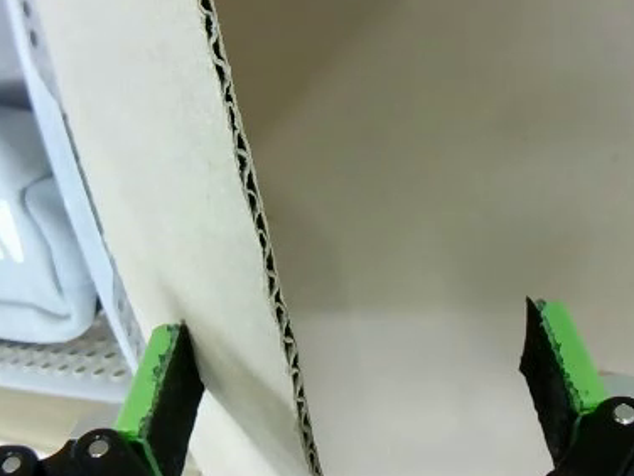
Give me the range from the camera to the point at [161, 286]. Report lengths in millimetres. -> 148 mm.
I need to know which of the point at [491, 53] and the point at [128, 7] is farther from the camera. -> The point at [491, 53].
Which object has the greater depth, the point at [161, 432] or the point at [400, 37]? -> The point at [400, 37].
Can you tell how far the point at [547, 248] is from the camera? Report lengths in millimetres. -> 273 mm.
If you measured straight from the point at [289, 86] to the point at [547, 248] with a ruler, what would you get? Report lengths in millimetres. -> 140 mm.
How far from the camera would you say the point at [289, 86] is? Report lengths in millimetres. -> 264 mm.
